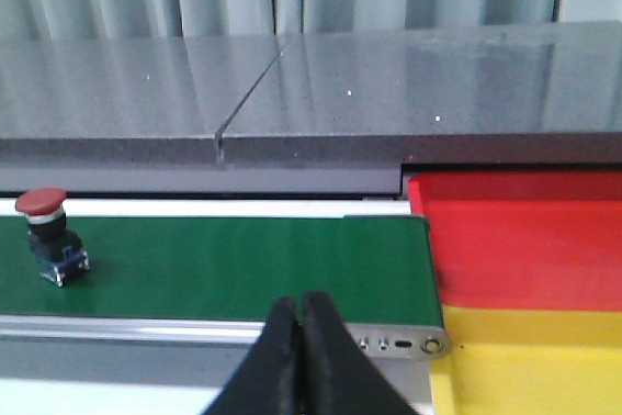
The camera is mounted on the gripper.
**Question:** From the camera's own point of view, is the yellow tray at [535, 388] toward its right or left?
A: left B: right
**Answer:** B

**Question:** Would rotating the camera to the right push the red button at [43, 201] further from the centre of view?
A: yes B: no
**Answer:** A

